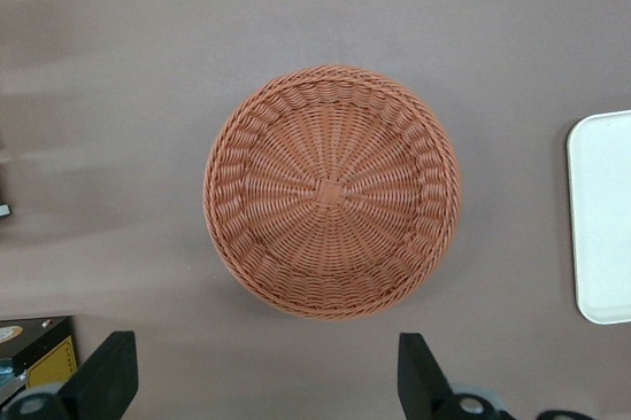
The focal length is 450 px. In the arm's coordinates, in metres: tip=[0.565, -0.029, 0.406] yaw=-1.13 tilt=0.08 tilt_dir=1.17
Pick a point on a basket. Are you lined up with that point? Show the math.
Basket: at (330, 191)
Spot straight below the gripper: (309, 205)
Gap right in the image: about 0.026 m
Gap up in the image: about 0.017 m
Image right, in the arm's axes = (cos(yaw), sin(yaw)) = (cos(-1.13), sin(-1.13)) = (0.427, -0.904)
Image up, in the arm's axes = (-sin(yaw), cos(yaw)) = (0.904, 0.427)
Move = gap right * image right + gap up * image up = 0.026 * (0.427, -0.904) + 0.017 * (0.904, 0.427) = (0.026, -0.016) m
New position = tip + move = (0.565, -0.029) + (0.026, -0.016) = (0.591, -0.045) m
Distance to move = sqrt(0.026^2 + (-0.016)^2) = 0.031 m
Lined up (within 0.02 m)? 0.031 >= 0.02, so no
